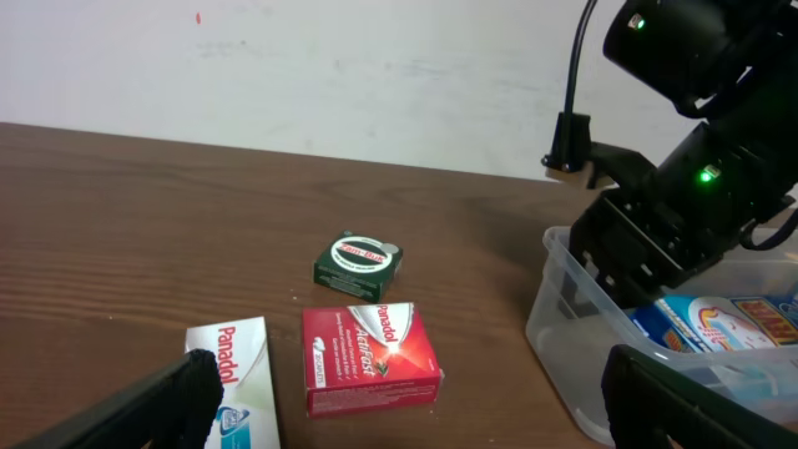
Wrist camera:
(1) The red box at (372, 369) — depth?
Solution: 0.261 meters.
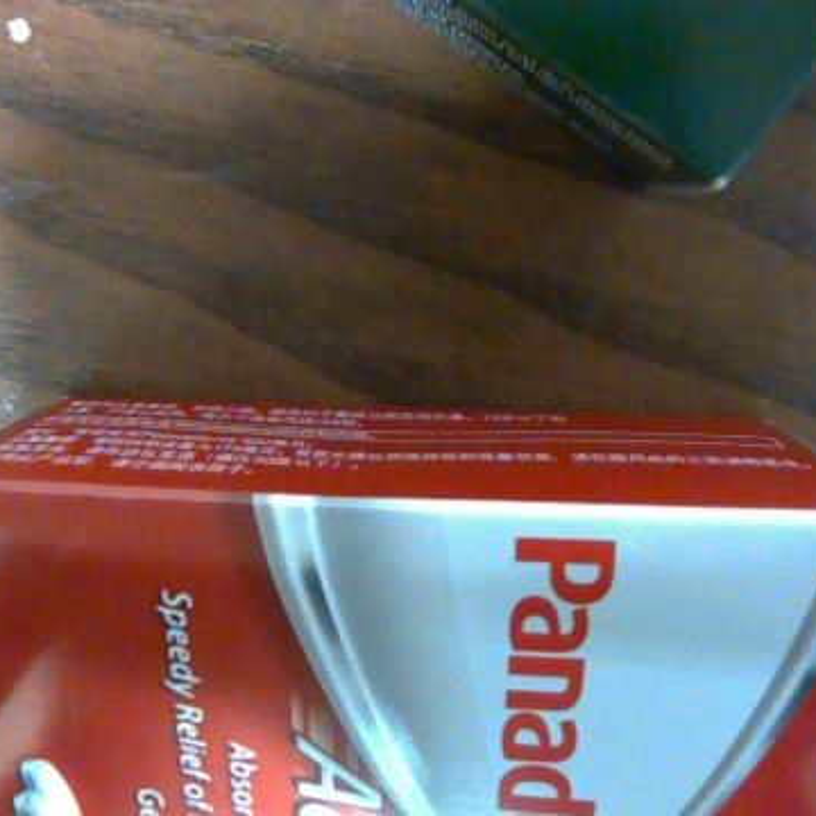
(2) The green box at (665, 75) — depth?
Solution: 0.056 meters.
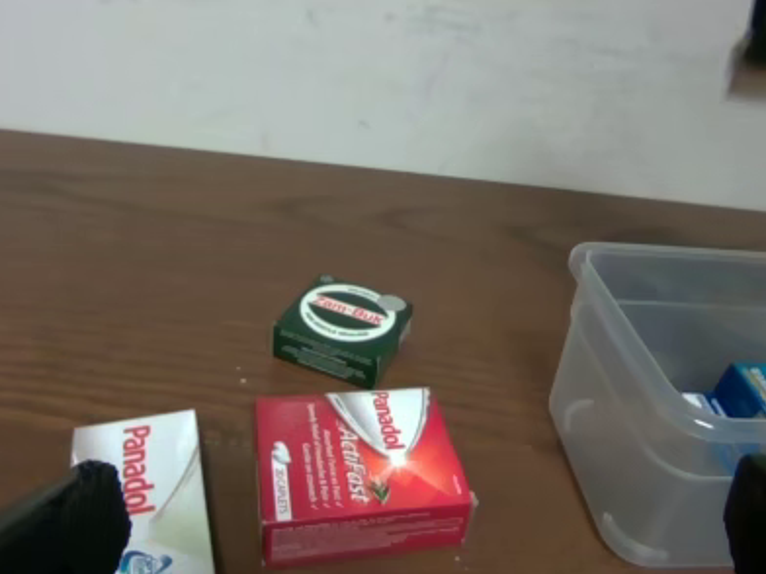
(3) The red box at (364, 492) — depth?
Solution: 0.261 meters.
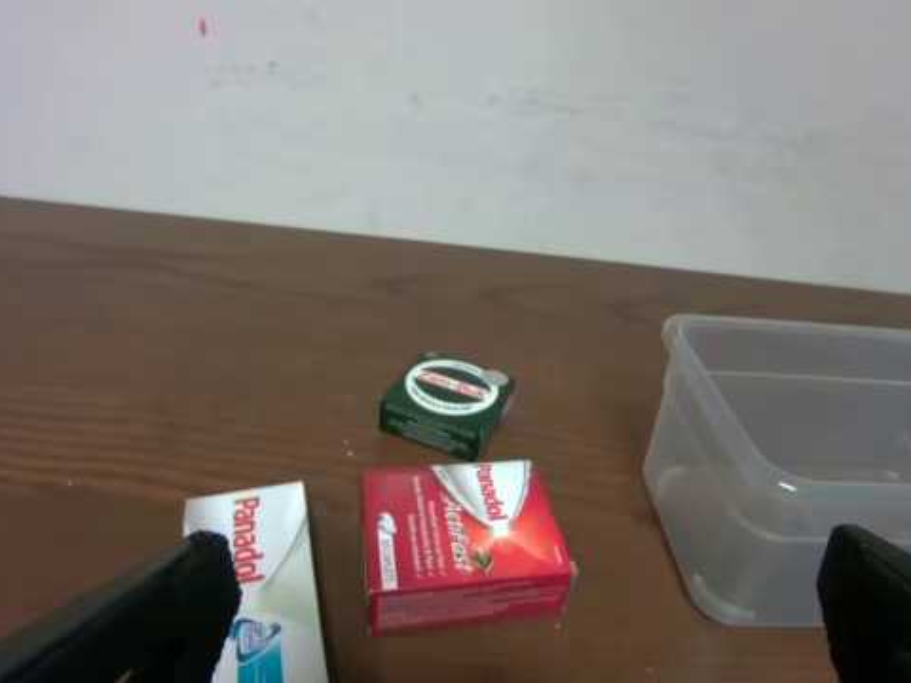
(4) The red box at (467, 562) — depth?
Solution: 0.261 meters.
